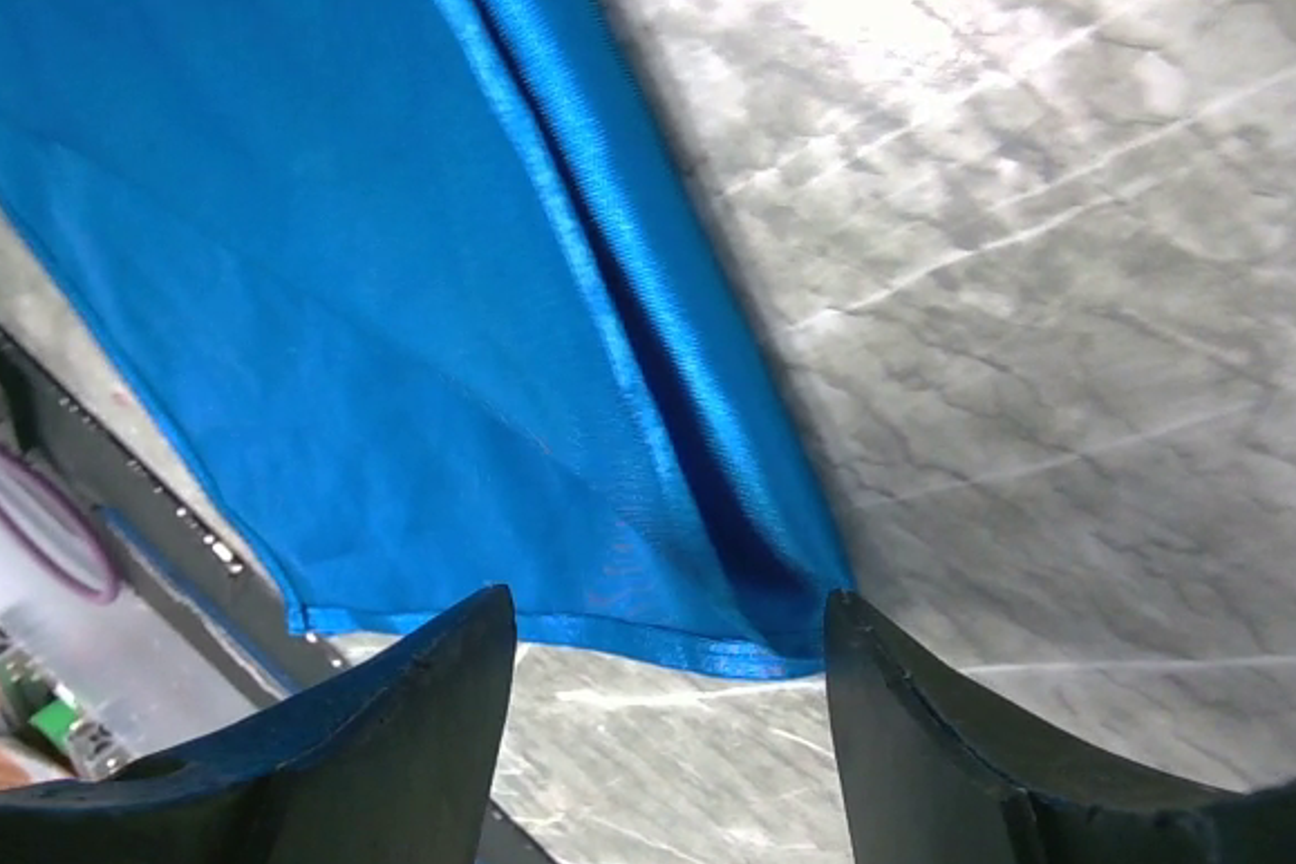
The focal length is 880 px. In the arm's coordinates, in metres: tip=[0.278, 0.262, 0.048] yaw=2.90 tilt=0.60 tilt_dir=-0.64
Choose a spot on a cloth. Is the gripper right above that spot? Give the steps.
Cloth: at (368, 222)
Going straight down, the gripper lands at: (722, 550)
Gap right in the picture ≈ -0.092 m
Gap up in the picture ≈ 0.041 m
Picture right, in the arm's axes = (cos(yaw), sin(yaw)) = (cos(2.90), sin(2.90)) = (-0.971, 0.239)
Picture up, in the arm's axes = (-sin(yaw), cos(yaw)) = (-0.239, -0.971)
Move = gap right × picture right + gap up × picture up = -0.092 × (-0.971, 0.239) + 0.041 × (-0.239, -0.971) = (0.080, -0.062) m
Goal = tip + move = (0.278, 0.262) + (0.080, -0.062) = (0.358, 0.200) m
Distance to move = √(0.080² + (-0.062)²) = 0.101 m
Lined up (within 0.02 m)? 0.101 ≥ 0.02, so no
